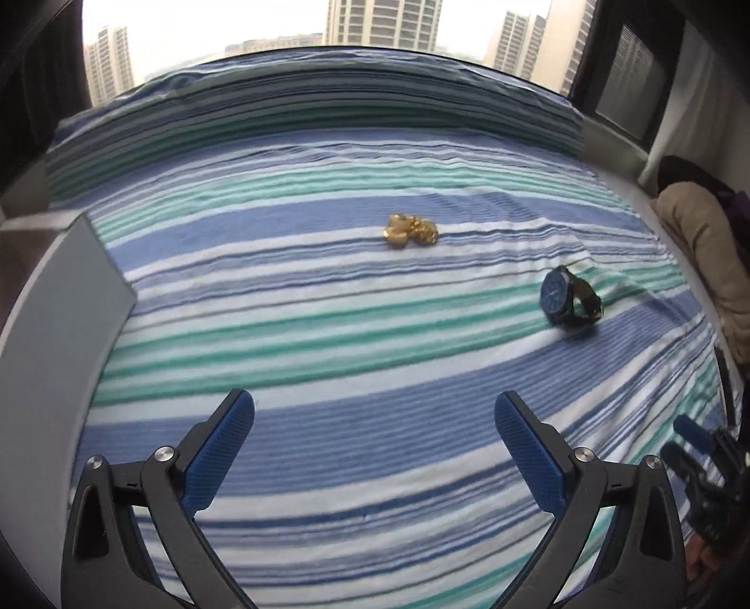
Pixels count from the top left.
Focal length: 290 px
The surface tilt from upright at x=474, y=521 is 90°.
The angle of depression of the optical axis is 55°.
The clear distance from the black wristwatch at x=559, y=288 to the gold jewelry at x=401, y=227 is 10.4 cm.
